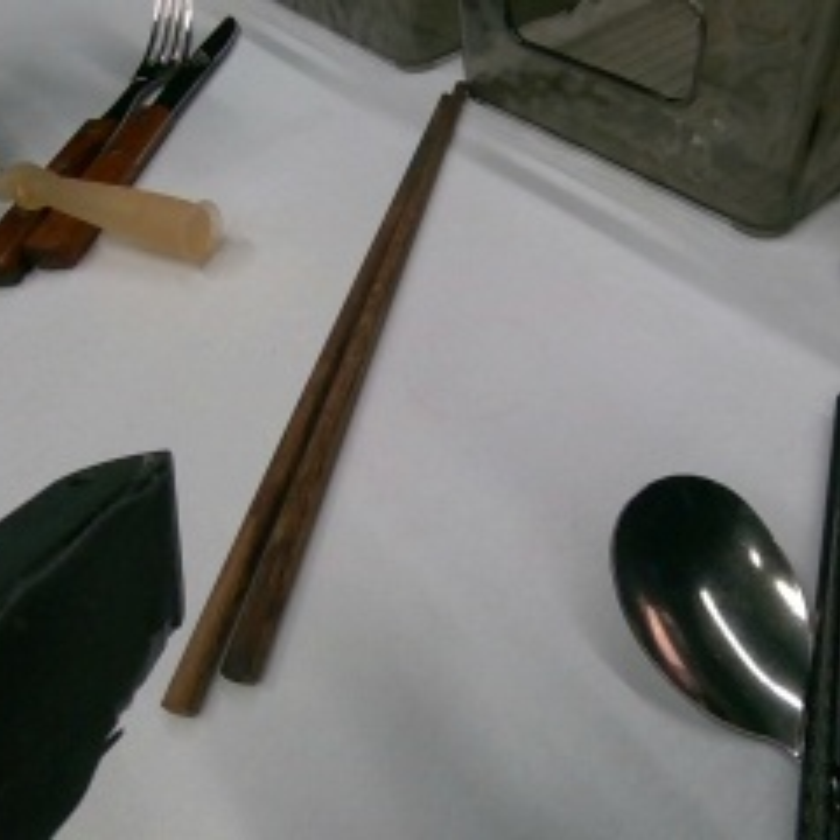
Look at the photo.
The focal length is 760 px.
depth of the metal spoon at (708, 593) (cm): 14.3
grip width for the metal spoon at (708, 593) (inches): 1.3
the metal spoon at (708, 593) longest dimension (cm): 5.1
